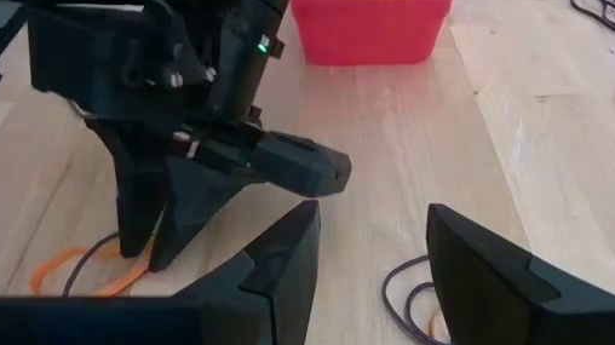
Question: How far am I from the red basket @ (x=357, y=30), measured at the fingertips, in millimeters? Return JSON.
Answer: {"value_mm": 227}

